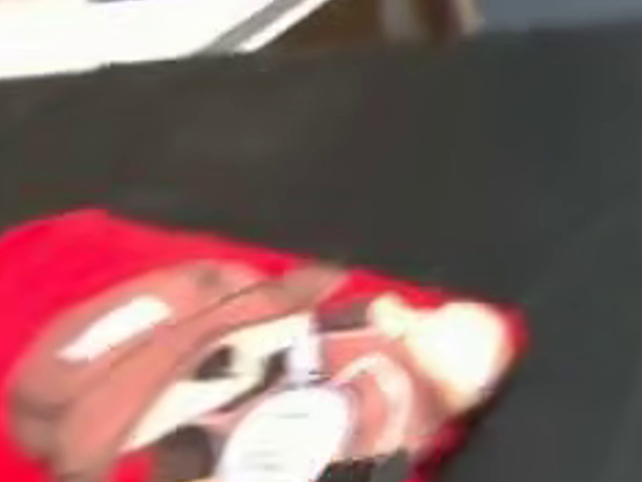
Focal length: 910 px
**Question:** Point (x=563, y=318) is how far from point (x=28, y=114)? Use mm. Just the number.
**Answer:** 531

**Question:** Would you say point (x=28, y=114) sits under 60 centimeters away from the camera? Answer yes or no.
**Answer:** no

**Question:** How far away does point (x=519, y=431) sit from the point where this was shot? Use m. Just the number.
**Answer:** 0.322

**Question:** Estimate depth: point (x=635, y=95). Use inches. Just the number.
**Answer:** 22.4

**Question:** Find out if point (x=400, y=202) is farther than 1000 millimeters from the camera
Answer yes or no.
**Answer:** no

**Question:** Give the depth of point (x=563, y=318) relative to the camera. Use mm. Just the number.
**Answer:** 376

